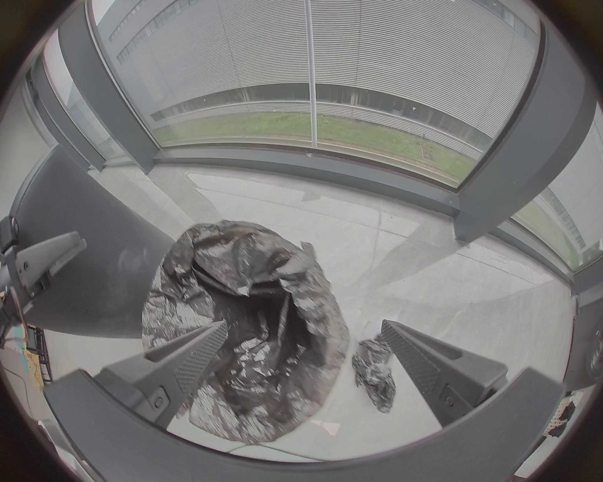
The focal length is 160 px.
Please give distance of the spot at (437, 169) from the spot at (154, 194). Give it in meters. 1.099 meters
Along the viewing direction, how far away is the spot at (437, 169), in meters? 0.379 meters
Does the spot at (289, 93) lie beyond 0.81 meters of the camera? no
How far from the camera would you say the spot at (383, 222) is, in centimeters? 43.0 centimeters
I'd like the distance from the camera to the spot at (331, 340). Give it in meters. 0.124 meters
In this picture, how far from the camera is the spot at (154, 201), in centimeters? 55.8 centimeters
